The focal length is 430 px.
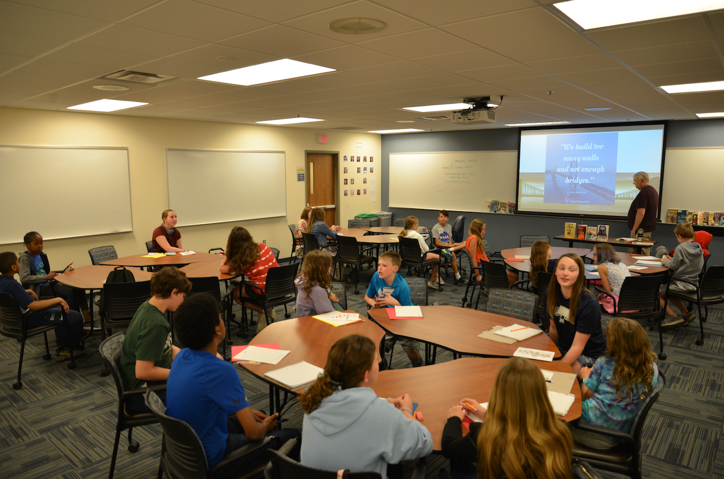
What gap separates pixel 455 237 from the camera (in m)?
8.12

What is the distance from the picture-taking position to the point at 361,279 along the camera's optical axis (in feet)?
25.5

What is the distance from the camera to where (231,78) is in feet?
13.8

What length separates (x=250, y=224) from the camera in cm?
902

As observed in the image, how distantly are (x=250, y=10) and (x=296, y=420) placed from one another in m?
2.82

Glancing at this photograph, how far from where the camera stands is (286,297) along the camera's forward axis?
5.02 m

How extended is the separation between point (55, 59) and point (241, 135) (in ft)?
17.8

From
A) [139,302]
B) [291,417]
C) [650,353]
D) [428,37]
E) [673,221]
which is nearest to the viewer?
[650,353]

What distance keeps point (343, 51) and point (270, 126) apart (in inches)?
246

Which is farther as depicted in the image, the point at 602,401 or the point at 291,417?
the point at 291,417

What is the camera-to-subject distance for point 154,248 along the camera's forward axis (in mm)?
6223

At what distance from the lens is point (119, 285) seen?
3996 mm

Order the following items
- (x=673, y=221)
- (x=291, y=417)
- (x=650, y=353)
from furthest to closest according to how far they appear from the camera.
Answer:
(x=673, y=221), (x=291, y=417), (x=650, y=353)

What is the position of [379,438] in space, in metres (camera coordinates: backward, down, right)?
(-1.61, 0.74, 0.06)

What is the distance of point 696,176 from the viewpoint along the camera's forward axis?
7.79m

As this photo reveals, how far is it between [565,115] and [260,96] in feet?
16.7

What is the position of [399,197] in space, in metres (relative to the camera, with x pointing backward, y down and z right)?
(-11.71, -1.14, 1.02)

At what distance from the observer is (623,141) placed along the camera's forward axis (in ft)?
27.2

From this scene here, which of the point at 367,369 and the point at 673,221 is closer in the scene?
the point at 367,369

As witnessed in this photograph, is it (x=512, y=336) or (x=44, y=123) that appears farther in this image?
(x=44, y=123)

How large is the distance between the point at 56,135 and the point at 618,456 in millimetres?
7517

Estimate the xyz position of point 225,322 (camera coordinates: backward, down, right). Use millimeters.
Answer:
(-5445, 1037, -1716)

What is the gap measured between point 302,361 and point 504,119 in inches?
262
